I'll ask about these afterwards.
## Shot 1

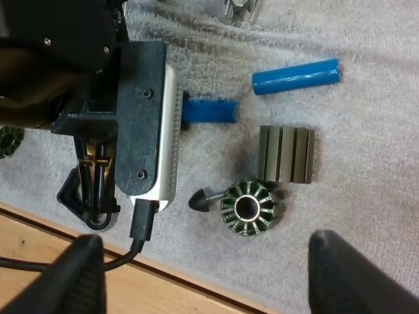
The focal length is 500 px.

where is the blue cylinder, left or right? Right
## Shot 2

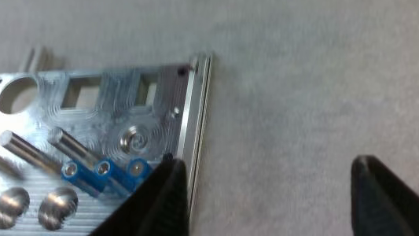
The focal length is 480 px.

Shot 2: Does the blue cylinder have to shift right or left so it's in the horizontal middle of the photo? Right
